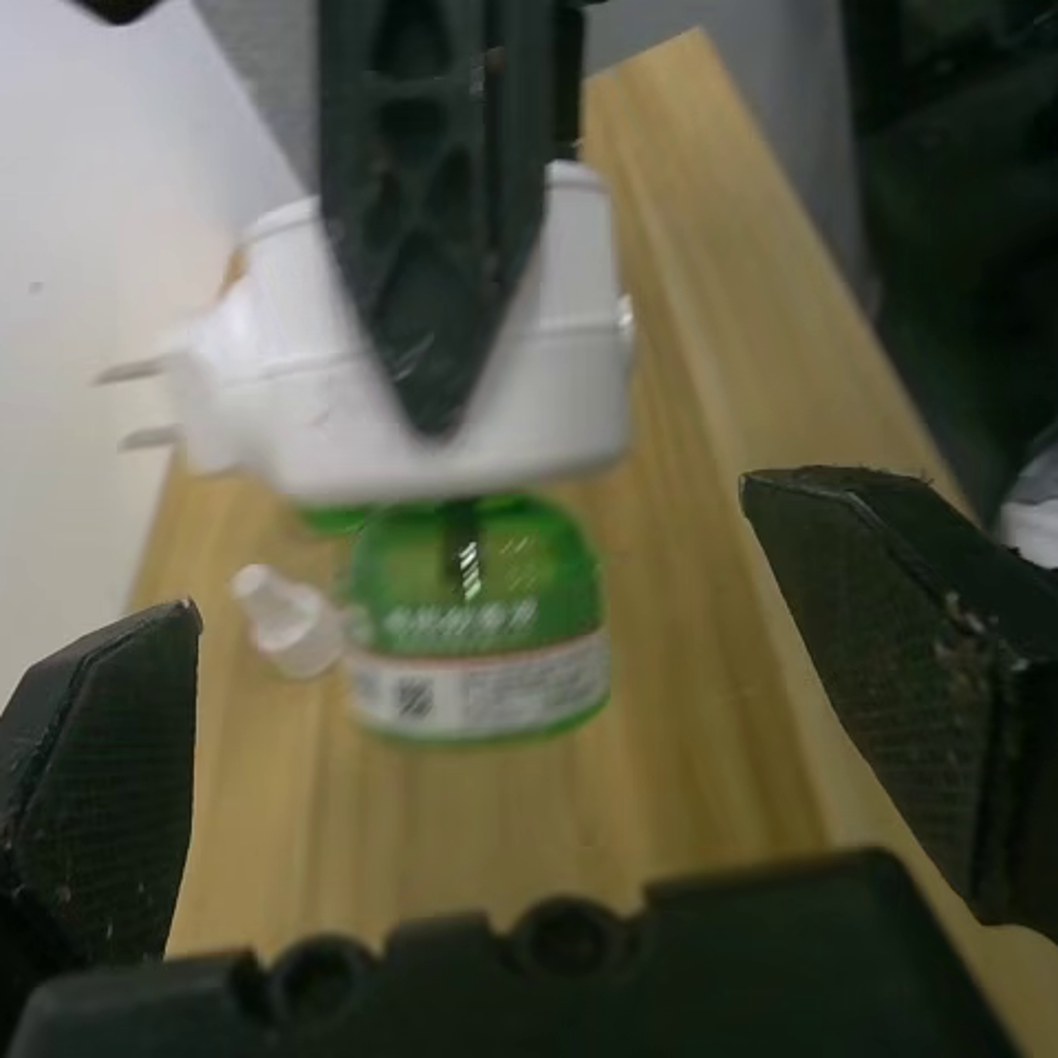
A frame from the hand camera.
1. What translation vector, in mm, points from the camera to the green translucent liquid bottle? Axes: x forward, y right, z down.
119, 11, 16
